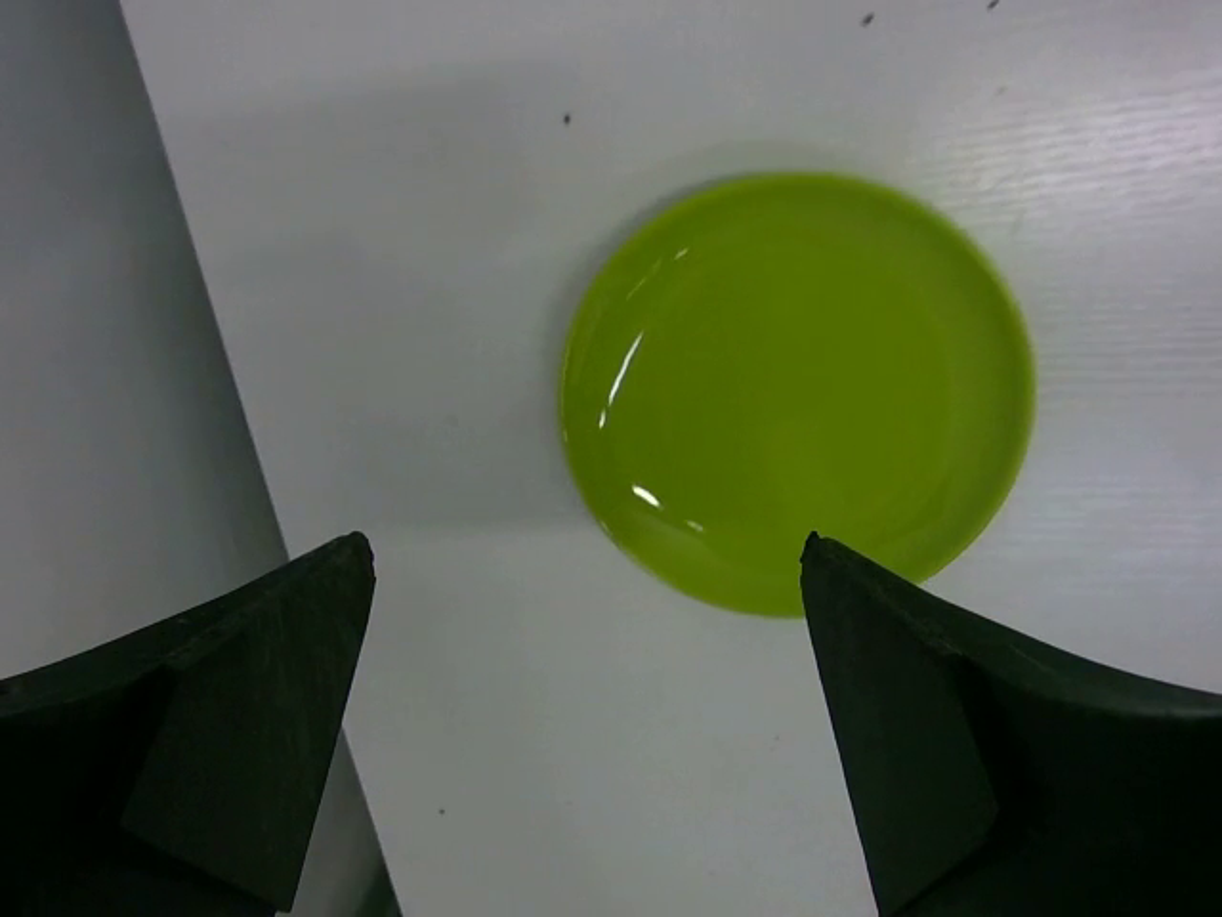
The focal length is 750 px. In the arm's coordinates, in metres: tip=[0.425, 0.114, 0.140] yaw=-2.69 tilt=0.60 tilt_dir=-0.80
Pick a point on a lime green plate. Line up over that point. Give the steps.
Lime green plate: at (802, 390)
Where the gripper would land: (670, 410)
Gap right in the image ~ 0.044 m
Gap up in the image ~ 0.009 m
Image right, in the arm's axes = (cos(yaw), sin(yaw)) = (cos(-2.69), sin(-2.69)) = (-0.900, -0.436)
Image up, in the arm's axes = (-sin(yaw), cos(yaw)) = (0.436, -0.900)
Move = gap right * image right + gap up * image up = 0.044 * (-0.900, -0.436) + 0.009 * (0.436, -0.900) = (-0.036, -0.027) m
New position = tip + move = (0.425, 0.114) + (-0.036, -0.027) = (0.389, 0.087) m
Length of the move = sqrt((-0.036)**2 + (-0.027)**2) = 0.045 m
Already lined up (within 0.02 m)? 0.045 >= 0.02, so no
